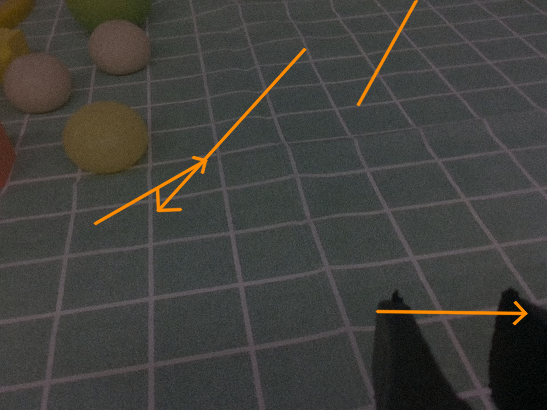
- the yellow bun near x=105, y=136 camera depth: 0.33 m.
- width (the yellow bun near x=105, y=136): 0.06 m.
